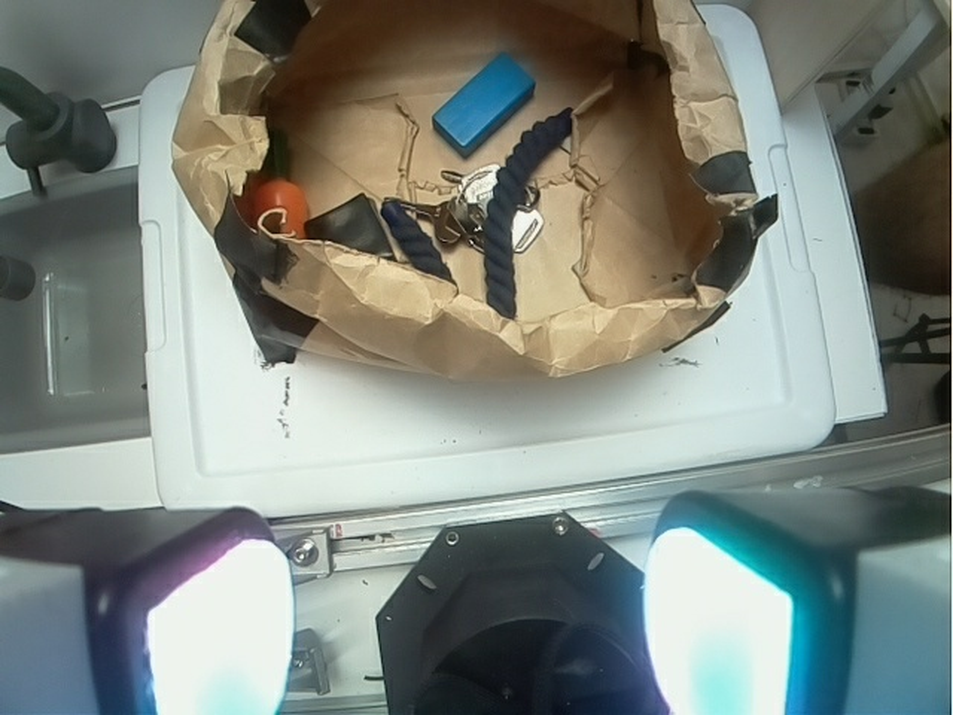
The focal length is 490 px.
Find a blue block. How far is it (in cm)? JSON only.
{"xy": [483, 103], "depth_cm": 29.5}
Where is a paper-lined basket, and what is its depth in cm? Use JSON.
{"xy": [596, 335], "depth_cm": 19.6}
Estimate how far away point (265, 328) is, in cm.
28.4
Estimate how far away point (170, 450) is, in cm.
29.3
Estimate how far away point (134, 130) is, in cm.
31.3
